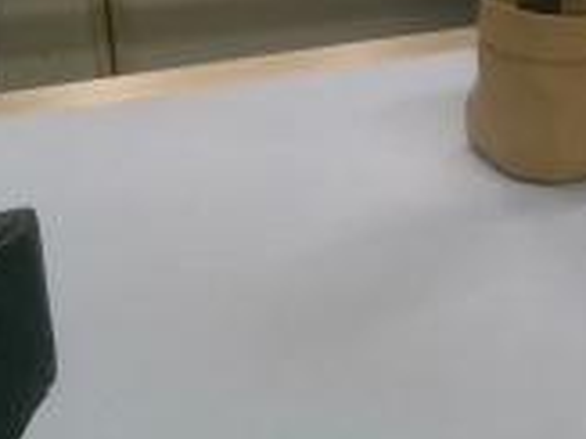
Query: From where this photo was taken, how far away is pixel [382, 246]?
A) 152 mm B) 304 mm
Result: B) 304 mm
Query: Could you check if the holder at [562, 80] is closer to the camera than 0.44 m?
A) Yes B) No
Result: A) Yes
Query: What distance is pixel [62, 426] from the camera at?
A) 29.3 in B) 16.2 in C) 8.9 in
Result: C) 8.9 in
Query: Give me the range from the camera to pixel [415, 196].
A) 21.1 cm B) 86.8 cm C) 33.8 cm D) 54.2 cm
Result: C) 33.8 cm
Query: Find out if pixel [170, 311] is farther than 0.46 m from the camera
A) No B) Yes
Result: A) No
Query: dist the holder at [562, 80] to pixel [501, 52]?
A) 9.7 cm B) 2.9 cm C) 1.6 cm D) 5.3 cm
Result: B) 2.9 cm
